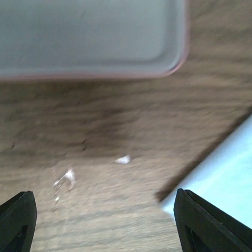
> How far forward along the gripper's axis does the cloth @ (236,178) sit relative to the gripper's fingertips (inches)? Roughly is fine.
about 2 inches
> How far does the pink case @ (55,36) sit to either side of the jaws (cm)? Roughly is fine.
3 centimeters to the left
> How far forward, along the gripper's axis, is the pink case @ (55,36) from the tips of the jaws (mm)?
about 66 millimeters
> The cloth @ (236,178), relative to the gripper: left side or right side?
right
